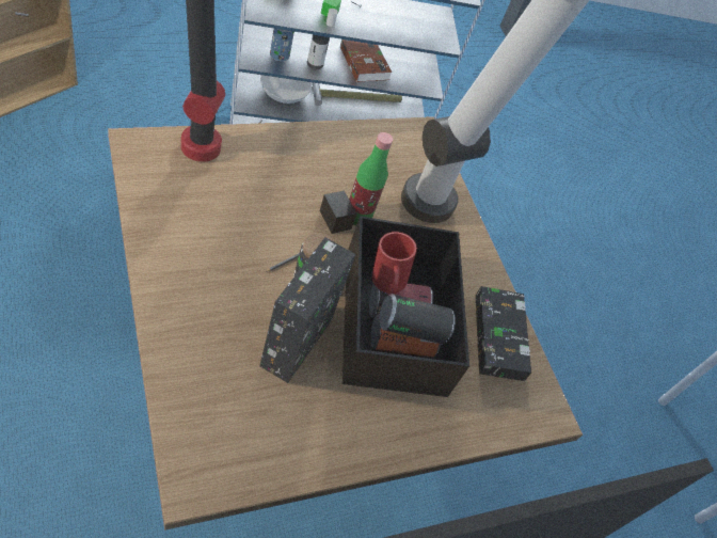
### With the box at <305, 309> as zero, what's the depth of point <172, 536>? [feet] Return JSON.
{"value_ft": 2.3}

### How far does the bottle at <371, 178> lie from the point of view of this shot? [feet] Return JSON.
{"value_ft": 4.8}

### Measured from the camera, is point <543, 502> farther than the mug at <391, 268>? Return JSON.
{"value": false}

